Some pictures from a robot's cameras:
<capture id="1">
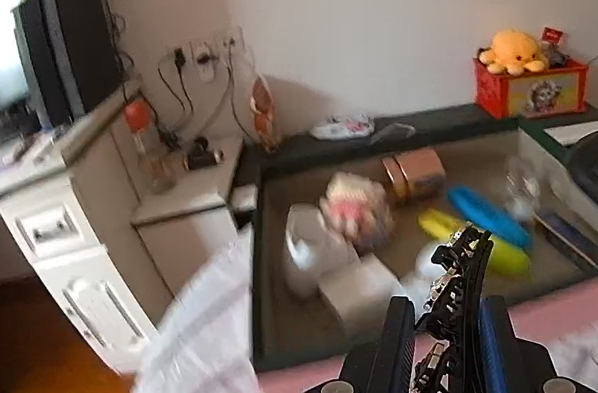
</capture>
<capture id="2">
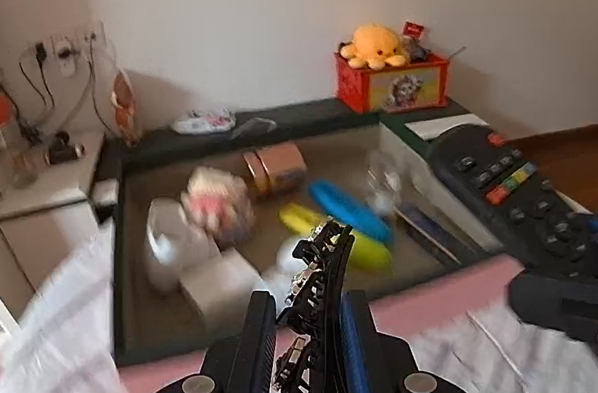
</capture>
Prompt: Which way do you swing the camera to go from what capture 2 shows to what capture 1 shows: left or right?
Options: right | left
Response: left

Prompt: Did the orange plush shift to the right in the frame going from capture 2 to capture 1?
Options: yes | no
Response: yes

